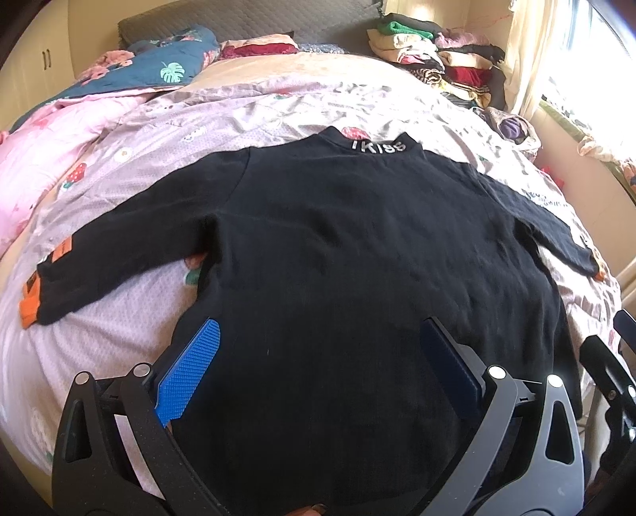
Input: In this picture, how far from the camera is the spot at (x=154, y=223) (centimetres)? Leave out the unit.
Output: 20.6
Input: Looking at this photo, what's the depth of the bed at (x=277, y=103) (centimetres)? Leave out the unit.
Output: 43.7
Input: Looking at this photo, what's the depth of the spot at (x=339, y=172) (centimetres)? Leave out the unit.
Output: 27.1
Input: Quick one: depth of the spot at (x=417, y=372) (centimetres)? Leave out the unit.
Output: 15.1
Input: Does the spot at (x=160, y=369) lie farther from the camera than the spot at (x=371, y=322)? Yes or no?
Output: no
